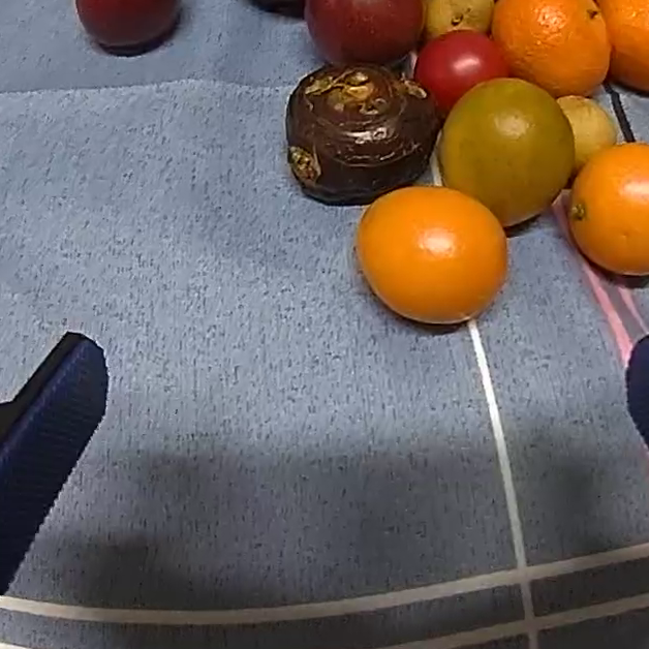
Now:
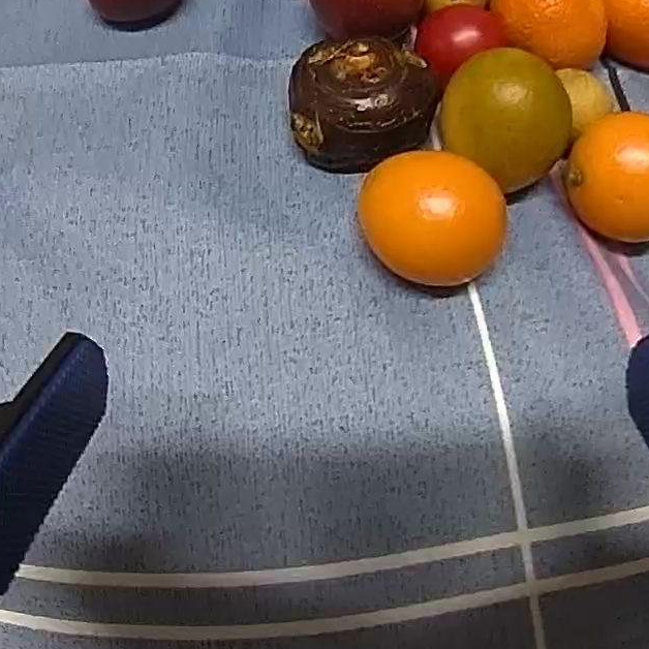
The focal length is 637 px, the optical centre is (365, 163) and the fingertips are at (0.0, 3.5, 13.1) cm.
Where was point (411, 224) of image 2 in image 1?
[410, 262]
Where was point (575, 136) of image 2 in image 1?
[577, 168]
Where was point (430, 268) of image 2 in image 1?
[429, 305]
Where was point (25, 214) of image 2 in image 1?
[19, 246]
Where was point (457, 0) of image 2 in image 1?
[457, 26]
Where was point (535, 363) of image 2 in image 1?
[536, 400]
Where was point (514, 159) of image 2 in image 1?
[515, 194]
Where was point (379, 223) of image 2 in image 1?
[378, 260]
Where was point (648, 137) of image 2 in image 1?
out of view
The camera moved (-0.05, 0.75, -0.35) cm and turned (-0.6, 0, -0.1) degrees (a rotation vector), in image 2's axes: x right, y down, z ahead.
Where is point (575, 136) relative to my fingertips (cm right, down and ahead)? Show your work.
Same point in image 1: (577, 168)
Lens distortion: small
With the camera's turn undone = (577, 168) rotated by (0.6, 0, 0.1) degrees = (577, 162)
Shift in y = 162 - 136 = 26 px
Pixels from centre = 162 - 163 = -1 px
Depth = (focal length * move down - pixels from centre * move ahead) / shift = (637 * 0.75 - (-1) * (-0.35)) / 26 = (477.75 - 0.35) / 26 = 477.4 / 26 = 18.4 cm
Right of the camera ~ 6.3 cm
Down from the camera ~ -0.8 cm
From the fingertips = (right, down, depth) - fingertips = (6.3, -0.8, 18.4) - (0.0, 3.5, 13.1) = (6.3, -4.3, 5.3) cm
Between the fingers? no
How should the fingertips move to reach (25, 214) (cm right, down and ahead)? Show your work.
Same point in image 1: (19, 246)
Lens distortion: too large to triangulate
Estimated depth ~ 17.1 cm
Right of the camera ~ -10.2 cm
Down from the camera ~ 1.5 cm
From the fingertips = (right, down, depth) - fingertips = (-10.2, 1.5, 17.1) - (0.0, 3.5, 13.1) = (-10.2, -2.0, 4.0) cm
Between the fingers? no
